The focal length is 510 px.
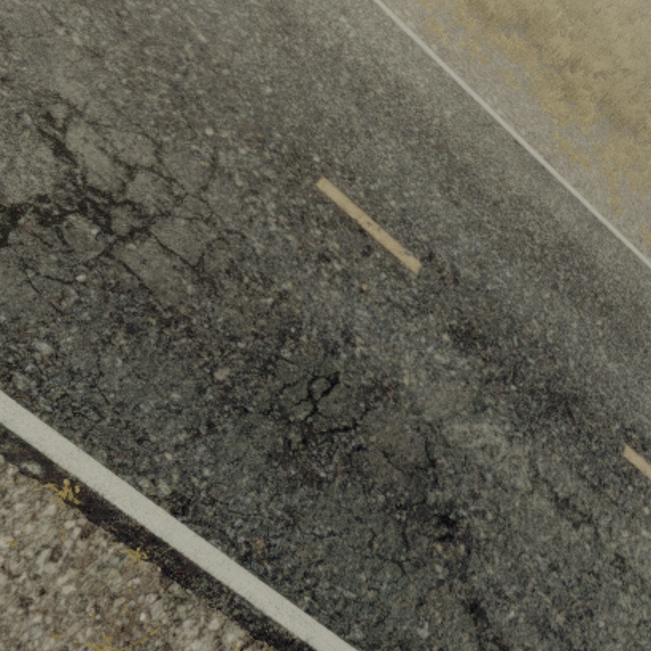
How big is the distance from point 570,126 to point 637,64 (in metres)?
3.17

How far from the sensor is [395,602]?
14.7ft

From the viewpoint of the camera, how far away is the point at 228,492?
423cm

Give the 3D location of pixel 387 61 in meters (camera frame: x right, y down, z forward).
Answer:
(0.87, -3.68, 7.02)

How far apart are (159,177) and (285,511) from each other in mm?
3260

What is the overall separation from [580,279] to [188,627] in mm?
6400

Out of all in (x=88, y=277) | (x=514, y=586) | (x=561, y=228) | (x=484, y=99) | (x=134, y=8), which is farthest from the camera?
(x=484, y=99)

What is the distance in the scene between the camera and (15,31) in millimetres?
4730

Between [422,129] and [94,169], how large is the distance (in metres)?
4.20

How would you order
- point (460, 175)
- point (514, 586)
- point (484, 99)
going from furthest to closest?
1. point (484, 99)
2. point (460, 175)
3. point (514, 586)

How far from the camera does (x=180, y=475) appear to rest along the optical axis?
4.13 m

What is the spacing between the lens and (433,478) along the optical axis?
5.02m

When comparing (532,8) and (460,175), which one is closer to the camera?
(460,175)

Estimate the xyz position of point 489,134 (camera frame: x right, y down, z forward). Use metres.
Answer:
(2.46, -2.86, 7.51)

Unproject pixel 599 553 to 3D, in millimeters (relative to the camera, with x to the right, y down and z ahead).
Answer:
(3024, 2506, 5557)

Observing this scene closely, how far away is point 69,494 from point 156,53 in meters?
4.33

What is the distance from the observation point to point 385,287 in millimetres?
5544

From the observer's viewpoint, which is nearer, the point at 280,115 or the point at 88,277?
the point at 88,277

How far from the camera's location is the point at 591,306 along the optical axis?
7026 millimetres

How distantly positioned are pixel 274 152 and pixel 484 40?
555 cm

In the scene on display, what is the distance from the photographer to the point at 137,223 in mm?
4618

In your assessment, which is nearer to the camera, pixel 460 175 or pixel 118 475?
pixel 118 475

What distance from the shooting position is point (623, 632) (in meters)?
5.35
